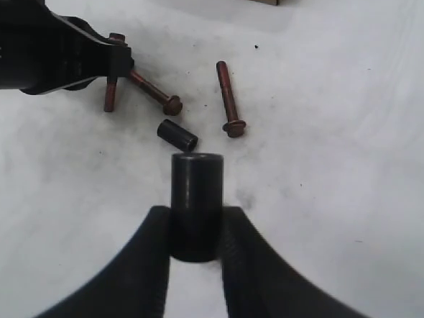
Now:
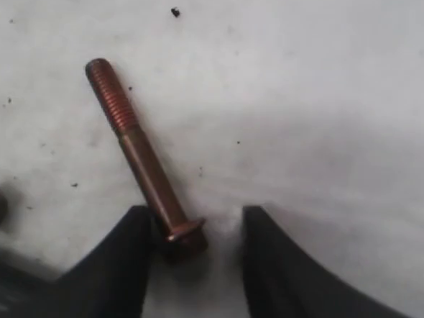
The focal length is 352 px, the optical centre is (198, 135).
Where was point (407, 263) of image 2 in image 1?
[342, 162]
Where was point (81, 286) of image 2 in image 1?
on the gripper
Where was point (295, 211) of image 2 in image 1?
[296, 133]
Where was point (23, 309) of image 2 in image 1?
on the gripper
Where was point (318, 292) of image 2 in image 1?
on the gripper
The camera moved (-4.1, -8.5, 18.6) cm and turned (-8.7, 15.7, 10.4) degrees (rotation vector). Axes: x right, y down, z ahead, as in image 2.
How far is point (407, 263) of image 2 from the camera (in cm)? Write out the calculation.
Match in image 1: (342, 162)
Lens distortion: small
Corrected for the turn = (342, 162) rotated by (8.7, -15.7, -10.4) degrees = (237, 92)
Disparity in y = 92 - 263 = -171 px
Pixels from centre = 92 - 135 = -43 px
Depth = (focal length × move down - pixels from centre × move ahead) / disparity = (352 × (-8.5) - (-43) × 18.6) / (-171) = (-2992 - (-799.8)) / (-171) = -2192.2 / (-171) = 12.8 cm
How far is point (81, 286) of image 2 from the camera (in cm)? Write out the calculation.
Match in image 1: it moves with the camera, so can't triangulate
Depth by eye ≈ 7.1 cm
